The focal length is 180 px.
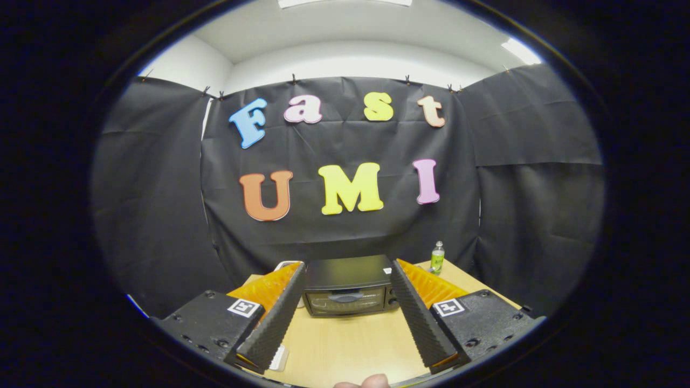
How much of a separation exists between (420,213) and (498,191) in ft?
1.877

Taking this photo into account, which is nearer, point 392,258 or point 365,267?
point 365,267

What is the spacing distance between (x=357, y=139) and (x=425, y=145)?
1.438ft

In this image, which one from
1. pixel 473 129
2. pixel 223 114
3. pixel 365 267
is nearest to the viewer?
pixel 365 267

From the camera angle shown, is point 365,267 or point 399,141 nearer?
point 365,267

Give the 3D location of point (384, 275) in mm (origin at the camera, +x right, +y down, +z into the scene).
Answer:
(113, 277, 519)

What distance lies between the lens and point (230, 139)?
0.847 metres

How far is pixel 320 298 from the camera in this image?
17.98 inches

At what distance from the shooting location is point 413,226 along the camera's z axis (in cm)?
98.5

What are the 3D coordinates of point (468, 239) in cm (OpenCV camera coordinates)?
(81.3, 30.2, 99.0)

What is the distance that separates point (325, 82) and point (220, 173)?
0.945 meters

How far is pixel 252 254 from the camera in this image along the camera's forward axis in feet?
2.820

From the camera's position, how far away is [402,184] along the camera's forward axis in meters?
0.987

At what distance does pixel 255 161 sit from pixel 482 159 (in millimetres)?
1448

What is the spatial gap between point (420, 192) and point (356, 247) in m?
0.520

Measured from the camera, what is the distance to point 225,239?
84.2 centimetres

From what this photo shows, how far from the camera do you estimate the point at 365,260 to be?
65.7cm

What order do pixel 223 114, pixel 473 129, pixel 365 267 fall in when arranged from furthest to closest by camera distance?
1. pixel 473 129
2. pixel 223 114
3. pixel 365 267

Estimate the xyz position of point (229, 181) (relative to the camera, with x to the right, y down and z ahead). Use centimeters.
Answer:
(-69.8, -12.9, 85.0)

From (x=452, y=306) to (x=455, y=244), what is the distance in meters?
1.180

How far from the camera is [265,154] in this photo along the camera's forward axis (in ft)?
2.921

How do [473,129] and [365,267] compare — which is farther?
[473,129]

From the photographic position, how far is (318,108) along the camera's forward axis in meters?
0.920
